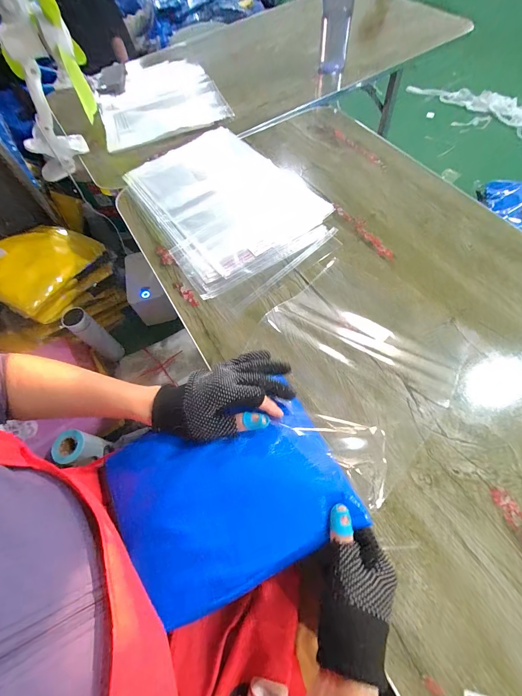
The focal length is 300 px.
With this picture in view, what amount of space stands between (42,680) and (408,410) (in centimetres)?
41.1

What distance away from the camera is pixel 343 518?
0.974 ft

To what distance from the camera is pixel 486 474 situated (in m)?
0.37

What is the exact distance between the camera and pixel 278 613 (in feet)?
1.19

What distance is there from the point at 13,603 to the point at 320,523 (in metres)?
0.24

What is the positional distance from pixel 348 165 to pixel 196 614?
80.1 centimetres

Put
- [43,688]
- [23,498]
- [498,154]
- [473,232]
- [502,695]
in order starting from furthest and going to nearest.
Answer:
[498,154]
[473,232]
[502,695]
[23,498]
[43,688]

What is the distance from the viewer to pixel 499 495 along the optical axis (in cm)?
35.6

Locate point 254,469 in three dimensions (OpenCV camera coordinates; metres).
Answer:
(-0.007, 0.130, 0.324)

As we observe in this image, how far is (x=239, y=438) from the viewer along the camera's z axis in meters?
0.33

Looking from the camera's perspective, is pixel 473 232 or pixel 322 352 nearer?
pixel 322 352

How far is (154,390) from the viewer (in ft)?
1.16

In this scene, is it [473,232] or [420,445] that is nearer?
[420,445]

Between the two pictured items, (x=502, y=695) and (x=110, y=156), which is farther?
(x=110, y=156)

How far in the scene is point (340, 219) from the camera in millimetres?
591

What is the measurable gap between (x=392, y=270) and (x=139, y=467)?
0.49m

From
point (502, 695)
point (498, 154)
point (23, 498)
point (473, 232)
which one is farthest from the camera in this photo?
point (498, 154)

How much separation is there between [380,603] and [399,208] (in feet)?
2.07

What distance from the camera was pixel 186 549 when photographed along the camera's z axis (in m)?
0.29

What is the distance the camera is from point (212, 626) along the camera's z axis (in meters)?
0.35

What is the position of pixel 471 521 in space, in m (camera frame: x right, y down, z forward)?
(0.241, 0.199, 0.345)

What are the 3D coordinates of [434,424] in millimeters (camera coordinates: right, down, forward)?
(230, 101, 400)

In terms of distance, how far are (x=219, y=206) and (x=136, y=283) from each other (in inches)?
16.99
